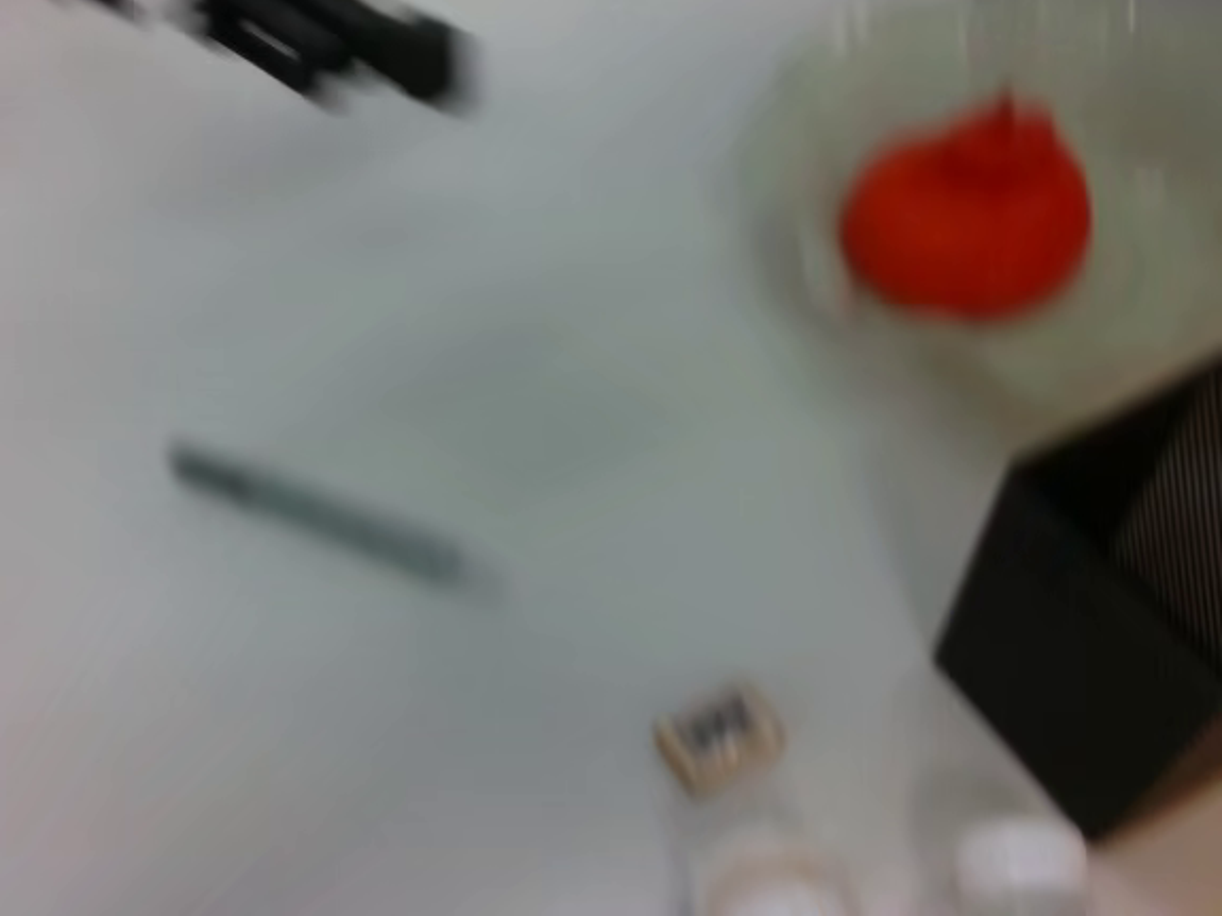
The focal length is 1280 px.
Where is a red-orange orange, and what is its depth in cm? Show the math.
Pixel: (968, 215)
Opposite edges: (855, 275), (1083, 172)
Span in pixels = sqrt((1083 - 855)^2 + (275 - 172)^2) = 250 px
True span: about 8.8 cm
Depth = focal length * true span / span in pixels = 1280 * 8.8 / 250 = 45.1 cm
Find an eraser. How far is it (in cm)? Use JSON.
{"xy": [721, 736], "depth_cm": 38.1}
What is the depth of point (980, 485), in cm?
44.4
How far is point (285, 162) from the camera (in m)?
0.59
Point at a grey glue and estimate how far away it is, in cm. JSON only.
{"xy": [319, 519], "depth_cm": 45.3}
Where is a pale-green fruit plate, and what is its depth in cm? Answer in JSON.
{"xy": [1148, 311], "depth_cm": 48.6}
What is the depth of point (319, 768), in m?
0.39
